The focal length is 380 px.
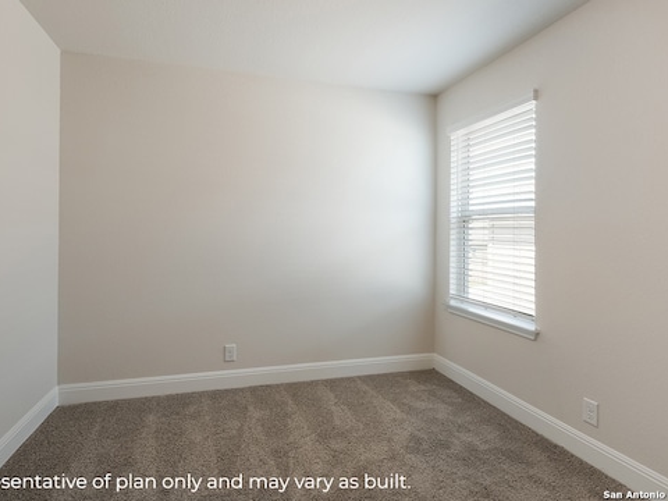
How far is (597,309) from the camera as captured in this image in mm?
2043

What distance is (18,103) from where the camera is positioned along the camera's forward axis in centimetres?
203

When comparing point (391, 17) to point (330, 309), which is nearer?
point (391, 17)

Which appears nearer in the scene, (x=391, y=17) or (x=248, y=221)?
(x=391, y=17)

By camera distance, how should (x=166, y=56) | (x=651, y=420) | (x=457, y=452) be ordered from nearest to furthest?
(x=651, y=420)
(x=457, y=452)
(x=166, y=56)

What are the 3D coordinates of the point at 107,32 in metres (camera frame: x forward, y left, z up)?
(2.32, 1.40, 1.34)

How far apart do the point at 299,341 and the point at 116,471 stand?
1532 millimetres

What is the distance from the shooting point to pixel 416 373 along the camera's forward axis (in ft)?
11.0

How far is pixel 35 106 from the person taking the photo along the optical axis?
2.22m

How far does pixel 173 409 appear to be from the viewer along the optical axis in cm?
256

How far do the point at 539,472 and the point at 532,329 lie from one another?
2.63 ft

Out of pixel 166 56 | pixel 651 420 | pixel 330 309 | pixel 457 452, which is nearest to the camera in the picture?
pixel 651 420

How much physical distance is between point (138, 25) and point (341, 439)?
272 centimetres

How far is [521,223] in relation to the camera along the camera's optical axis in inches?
101

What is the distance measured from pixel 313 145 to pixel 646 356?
96.6 inches

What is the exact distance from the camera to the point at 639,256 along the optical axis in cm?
185

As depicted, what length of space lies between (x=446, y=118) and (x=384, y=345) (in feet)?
6.61

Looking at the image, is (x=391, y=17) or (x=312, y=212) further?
(x=312, y=212)

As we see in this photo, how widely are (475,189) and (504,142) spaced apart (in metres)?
0.42

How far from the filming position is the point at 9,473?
1824mm

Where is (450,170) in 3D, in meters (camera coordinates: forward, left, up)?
(3.25, -0.97, 0.67)

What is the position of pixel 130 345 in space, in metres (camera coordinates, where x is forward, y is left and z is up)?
(2.73, 1.48, -0.69)

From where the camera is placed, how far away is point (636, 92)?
1848mm
